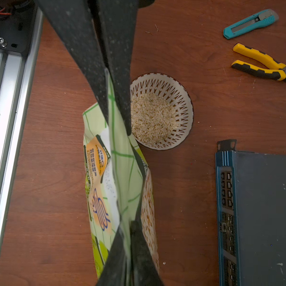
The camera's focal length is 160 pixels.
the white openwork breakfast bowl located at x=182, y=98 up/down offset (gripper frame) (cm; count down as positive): -3
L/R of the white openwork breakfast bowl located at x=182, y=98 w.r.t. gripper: right
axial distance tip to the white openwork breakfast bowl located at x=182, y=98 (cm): 20
